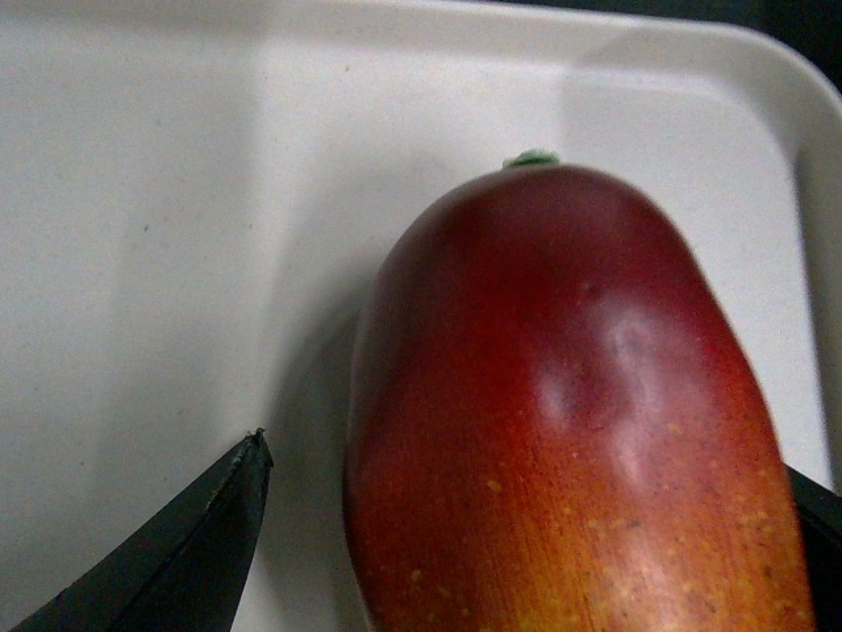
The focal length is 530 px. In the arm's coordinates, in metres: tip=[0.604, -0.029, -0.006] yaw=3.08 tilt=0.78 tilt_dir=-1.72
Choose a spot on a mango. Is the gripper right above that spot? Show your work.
Mango: pixel (579, 433)
Where the gripper would land: (480, 445)
Error right in the image ~ 0.006 m
Error up in the image ~ 0.000 m
Image right, in the arm's axes = (cos(yaw), sin(yaw)) = (cos(3.08), sin(3.08)) = (-0.998, 0.062)
Image up, in the arm's axes = (-sin(yaw), cos(yaw)) = (-0.062, -0.998)
Move = error right * image right + error up * image up = 0.006 * (-0.998, 0.062) + 0.000 * (-0.062, -0.998) = (-0.006, 0.000) m
Goal = tip + move = (0.604, -0.029) + (-0.006, 0.000) = (0.598, -0.029) m
Length of the move = sqrt((-0.006)**2 + 0.000**2) = 0.006 m
Lined up (within 0.02 m)? 0.006 < 0.02, so yes
